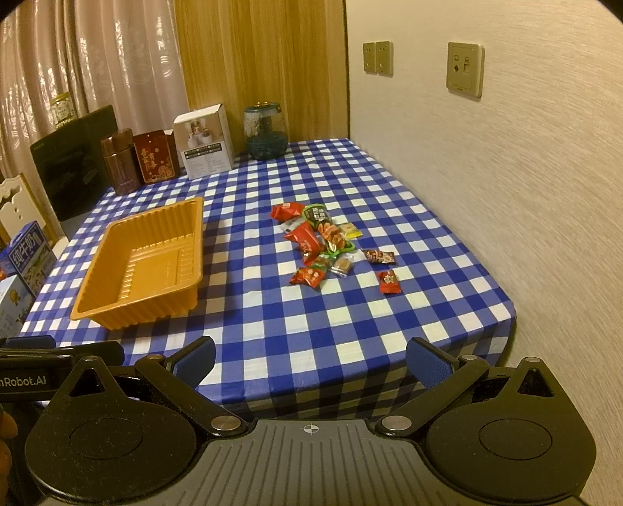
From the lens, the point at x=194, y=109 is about 757 millimeters away.
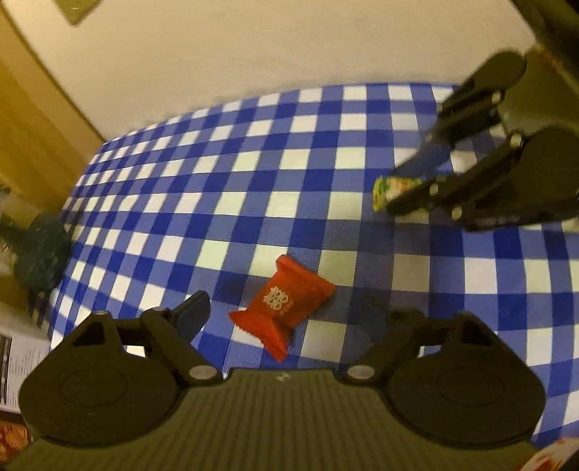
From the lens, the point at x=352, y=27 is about 240 millimeters away.
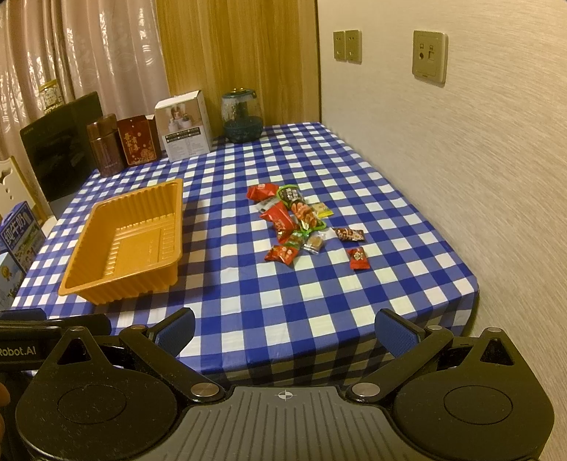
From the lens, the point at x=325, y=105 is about 873 millimeters away.
